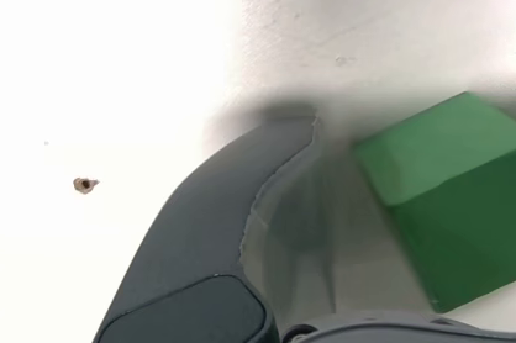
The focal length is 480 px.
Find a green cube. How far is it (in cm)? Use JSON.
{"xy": [464, 196], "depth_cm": 11.5}
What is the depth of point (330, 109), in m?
0.139
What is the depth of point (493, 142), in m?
0.118
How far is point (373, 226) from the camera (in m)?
0.156
